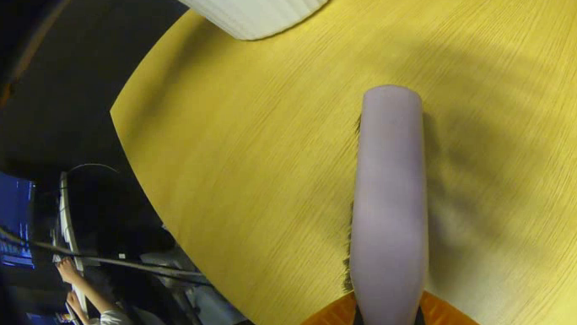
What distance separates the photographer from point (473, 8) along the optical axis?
0.168 meters

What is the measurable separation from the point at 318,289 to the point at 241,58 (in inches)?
10.83

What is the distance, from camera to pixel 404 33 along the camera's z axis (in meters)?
0.196

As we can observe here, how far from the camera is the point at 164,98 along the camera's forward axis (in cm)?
34.4

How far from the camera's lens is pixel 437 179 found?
0.524 ft

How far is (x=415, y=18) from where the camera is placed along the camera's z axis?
0.638ft

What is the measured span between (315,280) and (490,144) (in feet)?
0.584

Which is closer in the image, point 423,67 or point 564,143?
point 564,143

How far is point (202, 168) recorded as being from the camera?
0.275m

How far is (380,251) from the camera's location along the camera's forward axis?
0.336 feet

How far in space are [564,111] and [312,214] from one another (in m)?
0.220

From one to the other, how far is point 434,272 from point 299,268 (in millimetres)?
108

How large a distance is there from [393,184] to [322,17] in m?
0.228

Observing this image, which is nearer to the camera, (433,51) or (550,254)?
(550,254)

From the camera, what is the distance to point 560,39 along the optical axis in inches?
4.72

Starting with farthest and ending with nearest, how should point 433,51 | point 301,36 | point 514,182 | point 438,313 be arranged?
1. point 301,36
2. point 433,51
3. point 514,182
4. point 438,313

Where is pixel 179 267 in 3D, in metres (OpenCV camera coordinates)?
(-0.561, 0.514, 1.124)

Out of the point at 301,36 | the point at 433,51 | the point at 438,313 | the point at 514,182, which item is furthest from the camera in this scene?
the point at 301,36

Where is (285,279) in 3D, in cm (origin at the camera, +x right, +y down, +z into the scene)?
(-0.8, 11.0, 21.0)

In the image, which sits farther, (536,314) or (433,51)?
(433,51)

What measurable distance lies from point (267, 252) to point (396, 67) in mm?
206

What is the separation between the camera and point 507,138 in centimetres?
13.9

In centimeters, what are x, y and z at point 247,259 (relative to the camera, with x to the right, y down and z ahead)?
(-4.3, 9.7, 23.3)
